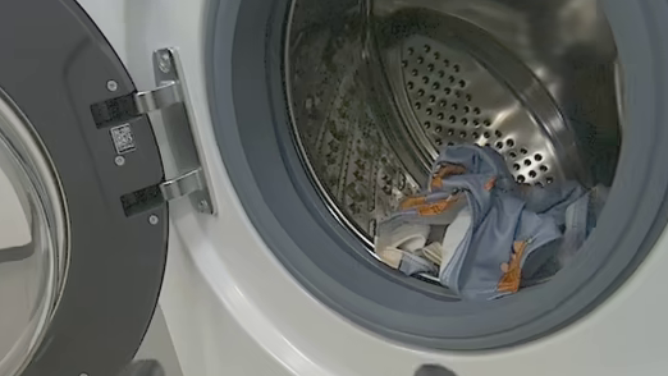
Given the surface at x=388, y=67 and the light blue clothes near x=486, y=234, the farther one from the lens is the surface at x=388, y=67.
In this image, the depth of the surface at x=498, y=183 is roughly 50 cm.
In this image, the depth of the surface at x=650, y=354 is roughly 36 cm.
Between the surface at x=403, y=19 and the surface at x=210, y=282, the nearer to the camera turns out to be the surface at x=210, y=282.
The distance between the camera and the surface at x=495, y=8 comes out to 66 cm.
